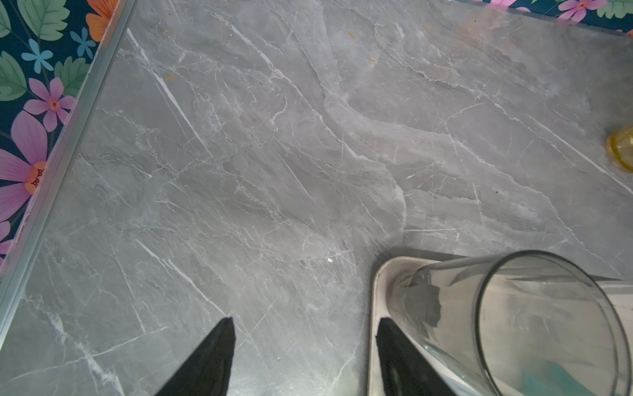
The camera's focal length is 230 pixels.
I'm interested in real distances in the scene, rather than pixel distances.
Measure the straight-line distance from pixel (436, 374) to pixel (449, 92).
~35.7 centimeters
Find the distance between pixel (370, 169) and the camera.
Depth: 29.0 centimeters.
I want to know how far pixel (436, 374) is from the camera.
It's 6.6 centimeters away.
